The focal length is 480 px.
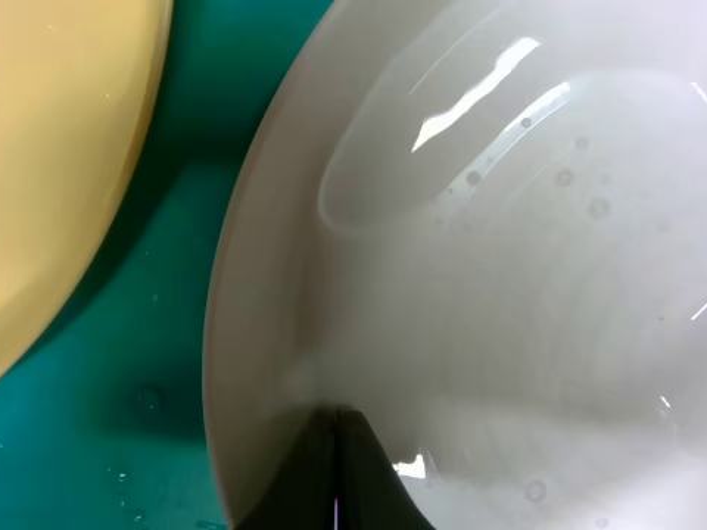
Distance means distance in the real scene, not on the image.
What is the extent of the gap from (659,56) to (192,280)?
0.093 metres

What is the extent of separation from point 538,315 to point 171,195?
7.4cm

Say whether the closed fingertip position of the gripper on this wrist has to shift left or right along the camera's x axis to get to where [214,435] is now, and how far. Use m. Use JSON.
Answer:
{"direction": "left", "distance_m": 0.024}

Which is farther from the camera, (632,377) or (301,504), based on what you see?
(632,377)

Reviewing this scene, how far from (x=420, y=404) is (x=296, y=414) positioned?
2.5 cm

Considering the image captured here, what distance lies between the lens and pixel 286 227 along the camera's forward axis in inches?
3.42

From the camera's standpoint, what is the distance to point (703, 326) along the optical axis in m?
0.097

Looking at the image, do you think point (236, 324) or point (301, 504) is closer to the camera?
point (301, 504)

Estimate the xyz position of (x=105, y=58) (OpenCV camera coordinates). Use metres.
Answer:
(-0.043, -0.036, 0.081)

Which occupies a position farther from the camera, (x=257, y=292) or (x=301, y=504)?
(x=257, y=292)

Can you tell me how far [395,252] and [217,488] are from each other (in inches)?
2.45

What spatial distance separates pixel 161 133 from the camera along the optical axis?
0.283ft

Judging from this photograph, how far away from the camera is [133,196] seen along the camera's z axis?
88mm

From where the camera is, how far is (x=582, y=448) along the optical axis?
0.101 m

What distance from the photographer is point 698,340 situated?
0.098 metres

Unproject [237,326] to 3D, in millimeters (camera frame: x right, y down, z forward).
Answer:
(-22, 12, 92)

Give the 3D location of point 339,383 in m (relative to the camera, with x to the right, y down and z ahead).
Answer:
(-0.003, 0.023, 0.095)

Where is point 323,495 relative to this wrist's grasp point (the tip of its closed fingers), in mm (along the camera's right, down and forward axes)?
(0, -2, -30)

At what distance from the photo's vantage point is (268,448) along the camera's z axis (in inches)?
3.82

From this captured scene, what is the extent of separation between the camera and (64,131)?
0.272 feet

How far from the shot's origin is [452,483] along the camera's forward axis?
100 mm

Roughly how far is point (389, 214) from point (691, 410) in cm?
7.6

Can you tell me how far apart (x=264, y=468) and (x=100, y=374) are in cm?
3.8

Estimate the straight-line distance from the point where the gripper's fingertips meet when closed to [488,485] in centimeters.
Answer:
3.5
